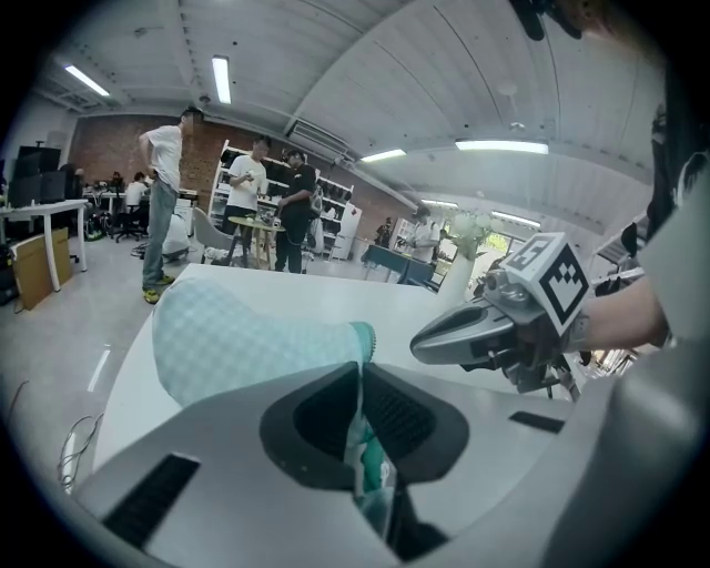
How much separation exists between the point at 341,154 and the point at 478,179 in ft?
10.284

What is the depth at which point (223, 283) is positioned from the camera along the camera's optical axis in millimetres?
249

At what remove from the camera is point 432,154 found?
2675mm

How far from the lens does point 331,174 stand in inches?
149.19

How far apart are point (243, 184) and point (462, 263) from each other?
2129 millimetres

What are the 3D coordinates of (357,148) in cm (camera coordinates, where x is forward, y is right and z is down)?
(334.5, -2.0, -320.6)

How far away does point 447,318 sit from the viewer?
187 mm

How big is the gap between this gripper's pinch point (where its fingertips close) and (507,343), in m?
0.131

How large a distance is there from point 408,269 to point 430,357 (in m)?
2.003

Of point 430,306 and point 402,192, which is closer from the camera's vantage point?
point 430,306

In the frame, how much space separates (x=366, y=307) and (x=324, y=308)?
9.7 centimetres

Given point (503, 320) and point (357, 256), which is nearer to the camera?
point (503, 320)

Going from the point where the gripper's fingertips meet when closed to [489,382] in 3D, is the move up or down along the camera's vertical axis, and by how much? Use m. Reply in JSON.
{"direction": "down", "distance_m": 0.110}

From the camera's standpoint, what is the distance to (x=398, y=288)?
0.571m

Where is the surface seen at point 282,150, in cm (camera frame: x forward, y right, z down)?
(296.7, -169.9, -296.4)

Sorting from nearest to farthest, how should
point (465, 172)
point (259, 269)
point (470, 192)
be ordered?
point (259, 269)
point (465, 172)
point (470, 192)

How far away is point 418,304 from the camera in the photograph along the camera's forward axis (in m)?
0.478

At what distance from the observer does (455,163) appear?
2.640 meters

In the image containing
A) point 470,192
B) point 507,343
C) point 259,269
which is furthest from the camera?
point 470,192

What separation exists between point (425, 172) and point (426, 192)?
951mm

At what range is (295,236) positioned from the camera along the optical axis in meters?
1.750

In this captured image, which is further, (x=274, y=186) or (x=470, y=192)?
(x=470, y=192)

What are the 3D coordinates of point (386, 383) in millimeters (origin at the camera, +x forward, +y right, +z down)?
(84, 15, 56)

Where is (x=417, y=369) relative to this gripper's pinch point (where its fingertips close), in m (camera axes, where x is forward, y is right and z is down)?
(0.097, 0.073, 0.066)

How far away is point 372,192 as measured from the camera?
4.551 meters

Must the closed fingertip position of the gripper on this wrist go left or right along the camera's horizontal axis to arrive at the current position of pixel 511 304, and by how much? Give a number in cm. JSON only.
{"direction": "right", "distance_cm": 14.3}

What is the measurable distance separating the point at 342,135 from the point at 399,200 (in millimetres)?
2800
